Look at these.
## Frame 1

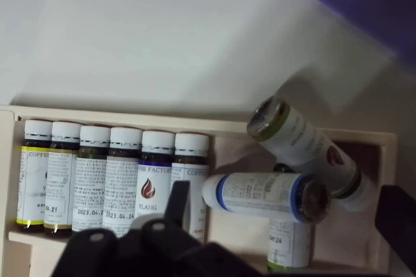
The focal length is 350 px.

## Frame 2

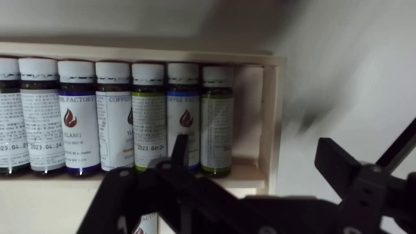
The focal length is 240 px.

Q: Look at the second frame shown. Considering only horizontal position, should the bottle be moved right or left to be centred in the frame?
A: right
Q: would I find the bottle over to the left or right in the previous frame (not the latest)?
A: left
